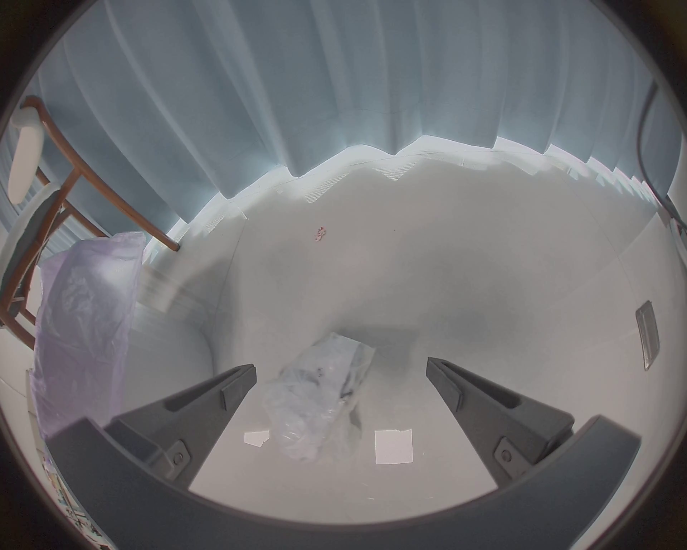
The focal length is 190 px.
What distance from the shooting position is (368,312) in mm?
234

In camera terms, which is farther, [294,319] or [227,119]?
[227,119]

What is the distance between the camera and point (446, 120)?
30.9 centimetres

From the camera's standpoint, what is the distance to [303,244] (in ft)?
1.069

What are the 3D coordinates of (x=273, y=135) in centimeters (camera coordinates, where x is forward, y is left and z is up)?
(31.3, 14.2, 28.6)

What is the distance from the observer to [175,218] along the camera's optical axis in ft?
1.676

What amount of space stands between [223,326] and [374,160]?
49.1 centimetres

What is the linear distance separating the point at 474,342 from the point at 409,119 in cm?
43.8

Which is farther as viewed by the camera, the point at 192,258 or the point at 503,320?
the point at 192,258

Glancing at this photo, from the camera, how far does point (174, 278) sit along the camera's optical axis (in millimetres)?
400

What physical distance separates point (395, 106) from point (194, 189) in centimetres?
56.5

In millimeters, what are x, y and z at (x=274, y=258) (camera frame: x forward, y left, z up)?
(327, 125, 32)

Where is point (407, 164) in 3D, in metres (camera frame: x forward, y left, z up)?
(0.380, -0.150, 0.257)

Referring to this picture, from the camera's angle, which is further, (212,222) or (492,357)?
(212,222)

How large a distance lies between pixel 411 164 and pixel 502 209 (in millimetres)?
223

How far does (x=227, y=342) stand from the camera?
261mm

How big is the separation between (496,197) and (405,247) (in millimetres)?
226

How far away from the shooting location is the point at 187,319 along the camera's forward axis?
12.19 inches

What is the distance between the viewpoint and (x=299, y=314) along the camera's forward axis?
258 millimetres

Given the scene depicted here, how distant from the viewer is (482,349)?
175mm

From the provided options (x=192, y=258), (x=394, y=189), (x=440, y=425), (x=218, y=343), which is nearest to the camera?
(x=440, y=425)

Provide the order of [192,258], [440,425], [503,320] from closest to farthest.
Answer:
[440,425]
[503,320]
[192,258]

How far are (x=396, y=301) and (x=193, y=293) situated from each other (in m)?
0.415
